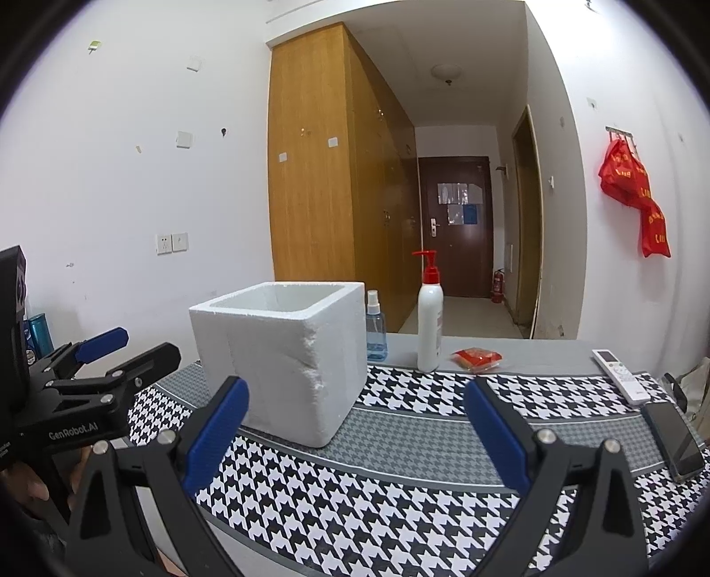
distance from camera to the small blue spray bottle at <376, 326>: 0.491 m
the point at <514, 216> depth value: 2.603 m
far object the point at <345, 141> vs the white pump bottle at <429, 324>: The point at <345, 141>
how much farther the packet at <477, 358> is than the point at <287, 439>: 0.131 m
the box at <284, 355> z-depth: 0.254 m
